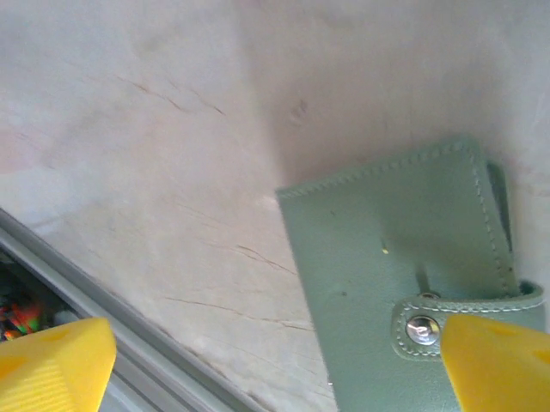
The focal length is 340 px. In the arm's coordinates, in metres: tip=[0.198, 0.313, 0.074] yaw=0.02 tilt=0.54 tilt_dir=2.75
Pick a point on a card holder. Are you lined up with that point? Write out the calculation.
Card holder: pixel (388, 265)
Where the gripper would land: (326, 278)
Error right in the picture ≈ 0.022 m
Error up in the picture ≈ 0.009 m
Picture right, in the arm's axes = (cos(yaw), sin(yaw)) = (cos(0.02), sin(0.02)) = (1.000, 0.020)
Picture up, in the arm's axes = (-sin(yaw), cos(yaw)) = (-0.020, 1.000)
Move = error right × picture right + error up × picture up = 0.022 × (1.000, 0.020) + 0.009 × (-0.020, 1.000) = (0.022, 0.009) m
Target = tip + move = (0.198, 0.313) + (0.022, 0.009) = (0.220, 0.322) m
Distance to move = √(0.022² + 0.009²) = 0.024 m
Lined up (within 0.02 m)? 0.024 ≥ 0.02, so no
